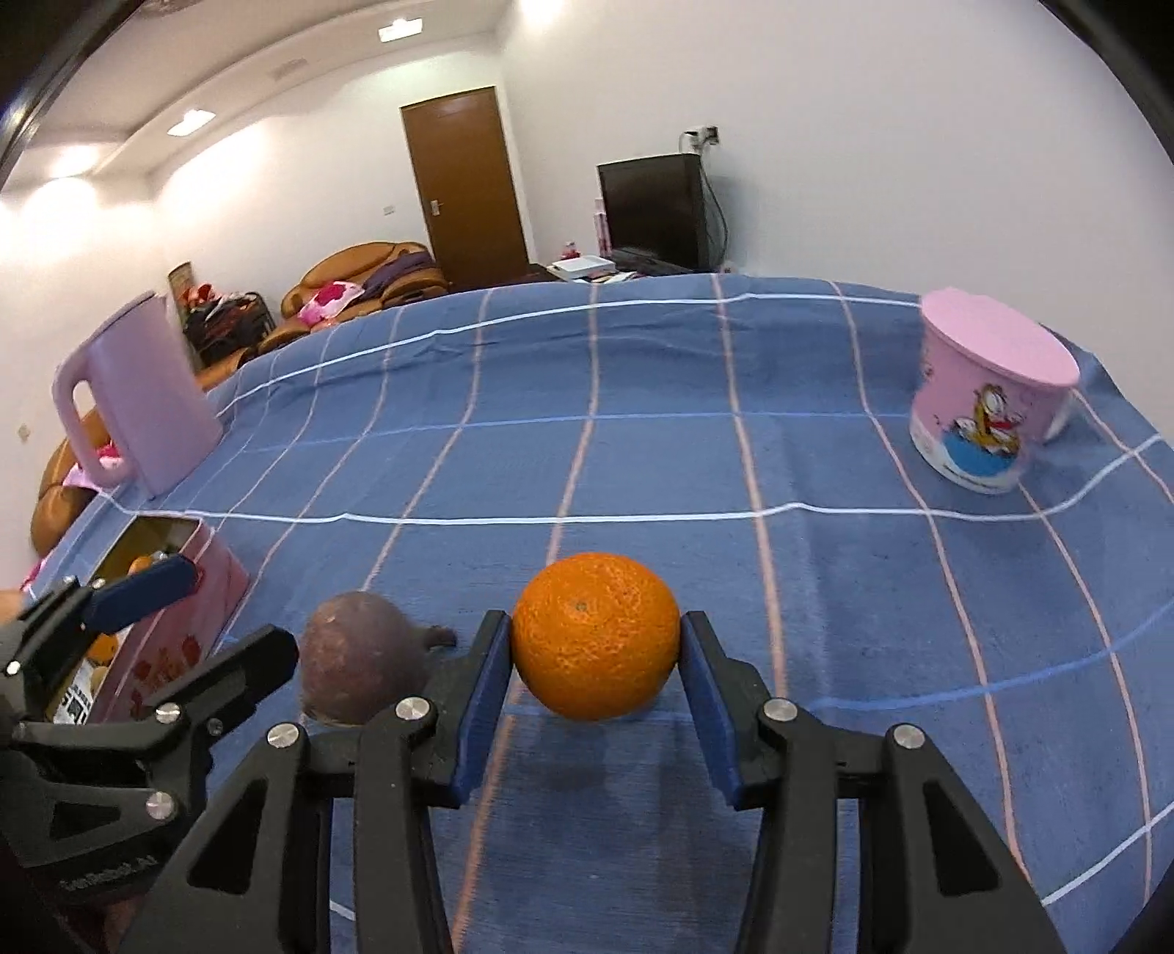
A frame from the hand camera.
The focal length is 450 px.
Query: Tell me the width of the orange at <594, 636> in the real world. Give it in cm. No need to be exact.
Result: 4 centimetres
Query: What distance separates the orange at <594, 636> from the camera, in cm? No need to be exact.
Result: 10 centimetres
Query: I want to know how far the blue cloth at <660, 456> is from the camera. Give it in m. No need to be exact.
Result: 0.23 metres
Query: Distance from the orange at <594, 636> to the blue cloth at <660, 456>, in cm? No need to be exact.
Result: 15 centimetres
